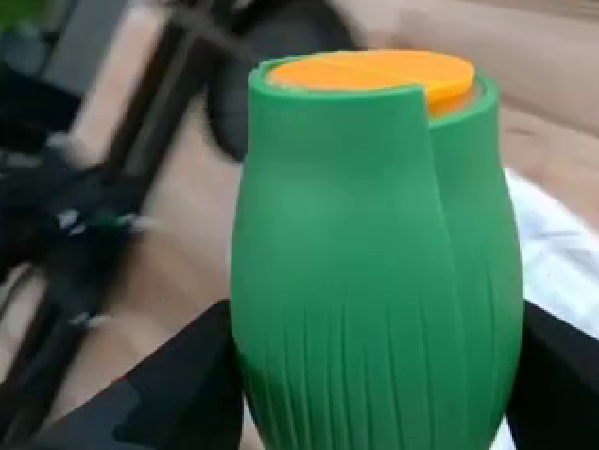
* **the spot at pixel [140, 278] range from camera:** 58.0cm
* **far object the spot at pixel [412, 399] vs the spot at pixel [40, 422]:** the spot at pixel [40, 422]
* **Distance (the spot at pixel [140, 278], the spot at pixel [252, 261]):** 51.8cm
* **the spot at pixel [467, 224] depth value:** 7.8cm
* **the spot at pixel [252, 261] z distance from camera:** 8.4cm
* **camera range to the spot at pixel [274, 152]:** 7.8cm
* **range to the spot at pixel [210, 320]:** 9.5cm
